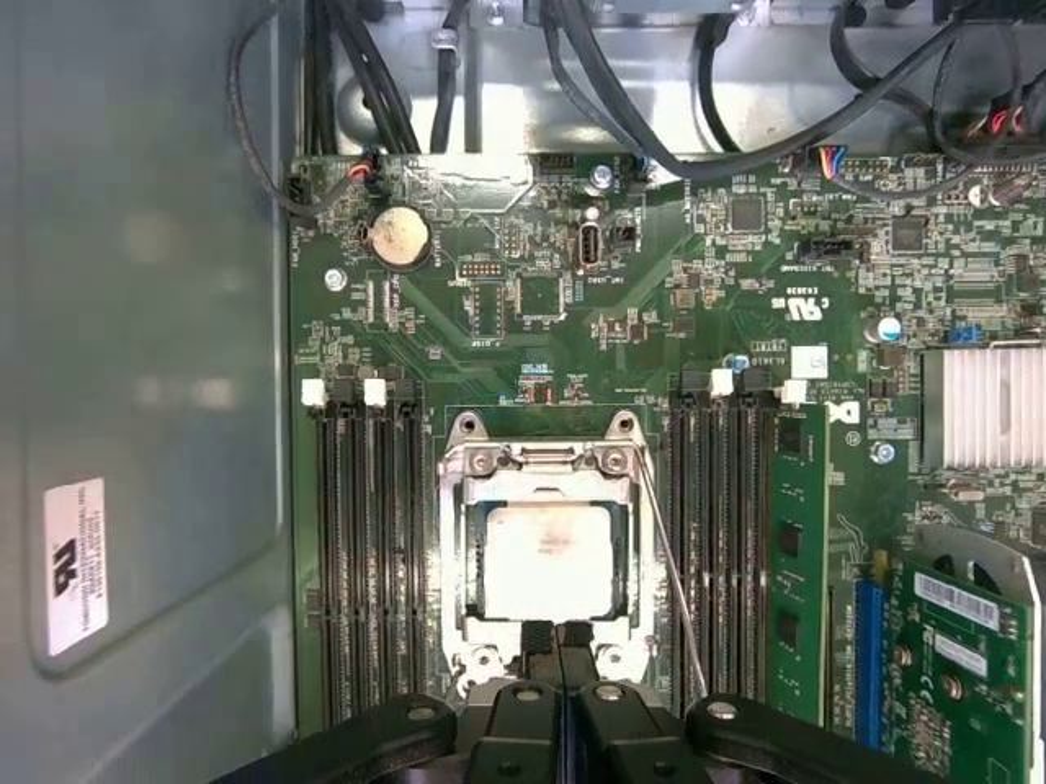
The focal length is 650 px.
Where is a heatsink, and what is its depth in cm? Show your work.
Position in the image: (983, 409)
Edges: (983, 348), (983, 467)
Span in the image = 467 − 348 = 119 px
Actual span ≈ 4.1 cm
Distance from the camera = focal length × actual span / span in the image = 650 × 4.1 / 119 = 22.4 cm
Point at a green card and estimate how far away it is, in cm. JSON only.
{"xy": [965, 652], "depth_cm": 18.2}
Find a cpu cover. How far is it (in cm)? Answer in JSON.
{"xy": [540, 479], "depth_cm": 22.4}
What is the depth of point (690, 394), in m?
0.224
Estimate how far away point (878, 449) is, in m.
0.229
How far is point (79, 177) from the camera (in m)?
0.121
